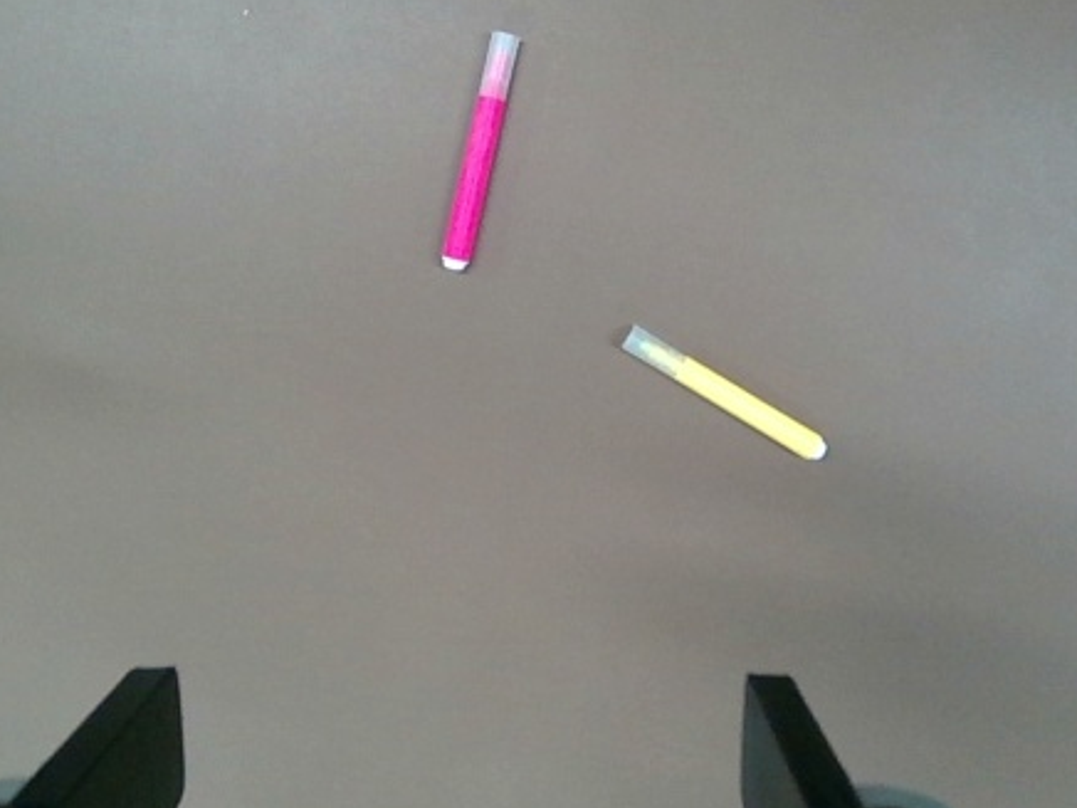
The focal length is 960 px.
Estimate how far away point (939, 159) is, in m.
0.533
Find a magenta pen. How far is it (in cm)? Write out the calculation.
Location: (485, 134)
Opposite edges: (453, 271), (507, 32)
Apparent size = √((507 - 453)² + (271 - 32)²) = 245 px
True size ≈ 13.6 cm
Distance = focal length × true size / apparent size = 960 × 13.6 / 245 = 53.3 cm
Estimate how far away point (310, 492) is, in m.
0.580
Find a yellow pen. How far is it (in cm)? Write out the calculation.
Location: (655, 352)
Opposite edges: (629, 337), (824, 454)
Apparent size = √((824 - 629)² + (454 - 337)²) = 227 px
True size ≈ 13.4 cm
Distance = focal length × true size / apparent size = 960 × 13.4 / 227 = 56.7 cm
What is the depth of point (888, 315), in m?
0.548
